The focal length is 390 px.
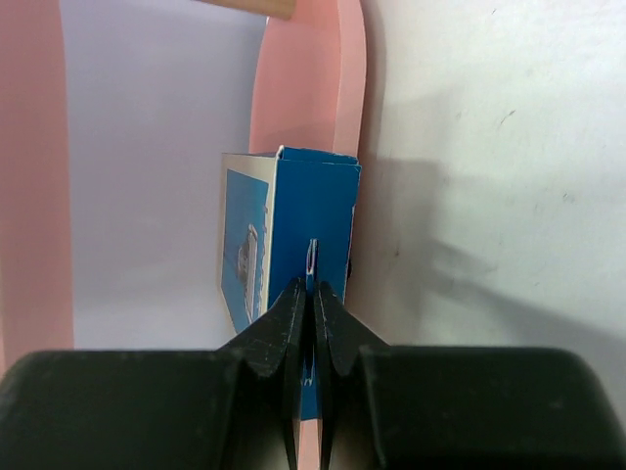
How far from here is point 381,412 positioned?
3.1 centimetres

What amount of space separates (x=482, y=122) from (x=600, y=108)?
43 millimetres

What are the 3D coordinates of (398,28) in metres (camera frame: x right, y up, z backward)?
(0.045, 0.106, -0.198)

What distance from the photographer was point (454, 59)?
0.531 feet

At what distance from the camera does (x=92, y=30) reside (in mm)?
394

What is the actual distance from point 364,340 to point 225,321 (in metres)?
0.484

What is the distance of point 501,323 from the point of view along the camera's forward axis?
140mm

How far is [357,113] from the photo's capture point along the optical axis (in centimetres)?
21.1

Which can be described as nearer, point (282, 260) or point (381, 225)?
point (282, 260)

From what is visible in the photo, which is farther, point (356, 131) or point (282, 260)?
point (356, 131)

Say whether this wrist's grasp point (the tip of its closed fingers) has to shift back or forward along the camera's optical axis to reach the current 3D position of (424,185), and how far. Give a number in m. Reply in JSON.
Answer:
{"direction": "forward", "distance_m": 0.030}

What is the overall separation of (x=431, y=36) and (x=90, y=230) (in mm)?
417

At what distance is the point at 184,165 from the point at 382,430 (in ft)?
1.551

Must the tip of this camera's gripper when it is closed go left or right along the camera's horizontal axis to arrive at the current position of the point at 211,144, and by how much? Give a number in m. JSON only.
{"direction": "left", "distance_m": 0.118}

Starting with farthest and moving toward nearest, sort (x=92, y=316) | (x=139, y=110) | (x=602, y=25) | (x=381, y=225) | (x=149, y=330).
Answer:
1. (x=149, y=330)
2. (x=92, y=316)
3. (x=139, y=110)
4. (x=381, y=225)
5. (x=602, y=25)

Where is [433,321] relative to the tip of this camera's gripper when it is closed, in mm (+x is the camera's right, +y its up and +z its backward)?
(58, -21, -23)

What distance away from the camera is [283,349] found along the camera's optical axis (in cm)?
8.0

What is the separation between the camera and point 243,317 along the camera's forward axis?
0.206 metres

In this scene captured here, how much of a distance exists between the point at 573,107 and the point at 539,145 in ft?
0.048

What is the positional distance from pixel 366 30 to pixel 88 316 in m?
0.444

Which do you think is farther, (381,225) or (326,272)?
(381,225)

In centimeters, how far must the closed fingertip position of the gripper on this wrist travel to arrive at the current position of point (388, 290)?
7.2

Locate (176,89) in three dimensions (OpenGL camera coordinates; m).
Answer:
(-0.154, 0.165, -0.440)

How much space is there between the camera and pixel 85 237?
1.446ft

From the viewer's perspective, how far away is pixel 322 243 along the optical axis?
14.5cm

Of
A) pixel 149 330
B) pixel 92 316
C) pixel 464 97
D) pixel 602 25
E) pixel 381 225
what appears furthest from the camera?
pixel 149 330

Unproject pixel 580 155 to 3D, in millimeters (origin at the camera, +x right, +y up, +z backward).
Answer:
(81, 24, -115)
